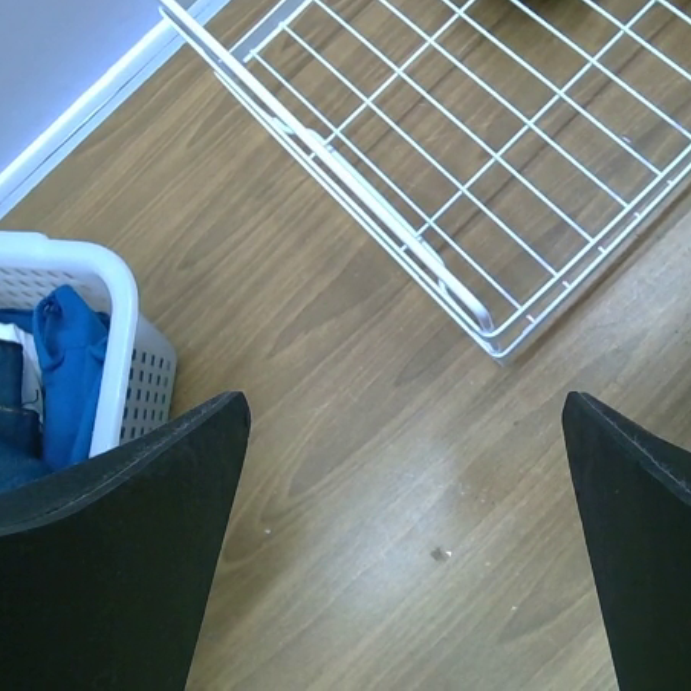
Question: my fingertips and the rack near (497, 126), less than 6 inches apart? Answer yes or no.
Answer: no

